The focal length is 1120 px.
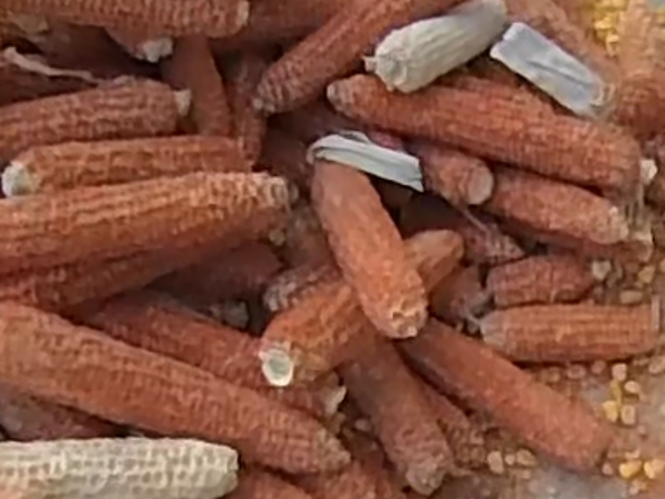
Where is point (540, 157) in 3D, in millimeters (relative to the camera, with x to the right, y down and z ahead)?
(109, -48, 581)

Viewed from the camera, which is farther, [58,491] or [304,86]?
[304,86]

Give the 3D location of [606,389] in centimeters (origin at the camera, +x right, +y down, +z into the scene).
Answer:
(14.9, 7.7, 60.5)

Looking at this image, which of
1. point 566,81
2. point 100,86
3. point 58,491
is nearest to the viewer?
point 58,491

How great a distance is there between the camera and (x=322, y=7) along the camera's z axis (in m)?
0.62

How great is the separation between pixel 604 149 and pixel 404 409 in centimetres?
16.9

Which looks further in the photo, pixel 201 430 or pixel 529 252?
pixel 529 252

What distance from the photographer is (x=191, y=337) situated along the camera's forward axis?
526 mm

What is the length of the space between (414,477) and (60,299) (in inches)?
7.32

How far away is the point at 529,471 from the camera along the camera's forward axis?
59.2cm

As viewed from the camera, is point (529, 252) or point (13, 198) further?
point (529, 252)

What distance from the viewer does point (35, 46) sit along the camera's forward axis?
1.841ft

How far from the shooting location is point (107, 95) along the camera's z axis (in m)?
0.54

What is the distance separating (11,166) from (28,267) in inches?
1.83

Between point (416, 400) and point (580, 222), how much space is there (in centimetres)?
12.4

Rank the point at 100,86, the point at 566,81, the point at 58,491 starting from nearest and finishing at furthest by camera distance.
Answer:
the point at 58,491
the point at 100,86
the point at 566,81

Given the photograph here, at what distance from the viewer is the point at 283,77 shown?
59.3 cm

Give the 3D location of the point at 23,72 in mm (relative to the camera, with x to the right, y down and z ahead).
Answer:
(-148, -86, 552)

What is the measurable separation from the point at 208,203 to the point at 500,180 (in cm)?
17.9

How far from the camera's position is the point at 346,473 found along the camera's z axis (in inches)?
20.82

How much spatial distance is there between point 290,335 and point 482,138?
162 millimetres

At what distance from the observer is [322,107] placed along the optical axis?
24.61 inches

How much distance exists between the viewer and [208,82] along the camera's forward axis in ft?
1.92
